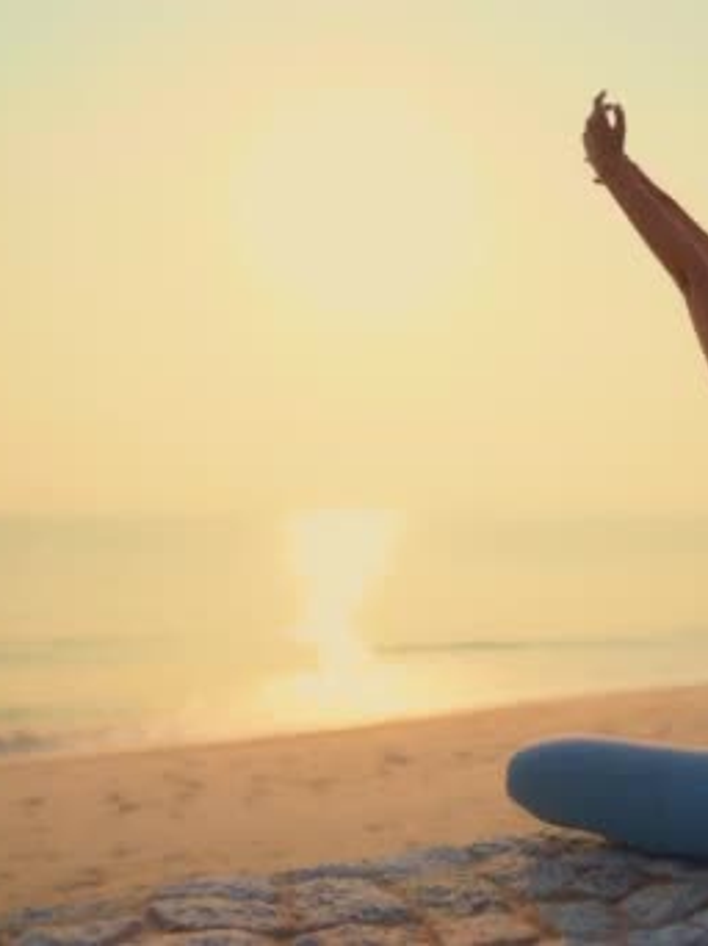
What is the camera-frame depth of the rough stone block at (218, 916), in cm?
353.7
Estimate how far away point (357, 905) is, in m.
3.635
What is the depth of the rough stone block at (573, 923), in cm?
342.8
